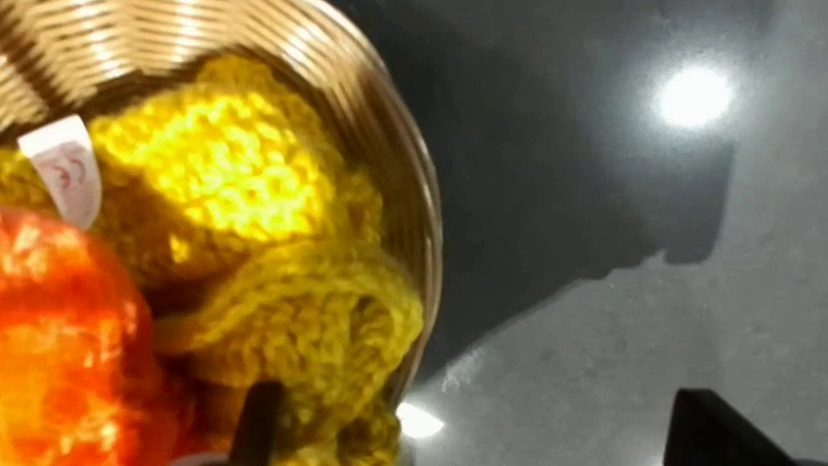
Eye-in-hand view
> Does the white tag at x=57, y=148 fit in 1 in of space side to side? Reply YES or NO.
YES.
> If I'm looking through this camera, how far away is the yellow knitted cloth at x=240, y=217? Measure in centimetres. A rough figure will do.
About 17 cm.
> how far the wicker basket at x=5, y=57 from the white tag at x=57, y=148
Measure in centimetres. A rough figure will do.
Somewhere around 4 cm.
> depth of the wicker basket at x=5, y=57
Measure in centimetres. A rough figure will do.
Estimated at 18 cm.
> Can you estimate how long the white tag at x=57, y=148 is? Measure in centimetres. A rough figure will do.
Best guess, 2 cm.
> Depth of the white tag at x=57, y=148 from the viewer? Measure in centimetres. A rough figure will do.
Looks like 17 cm.
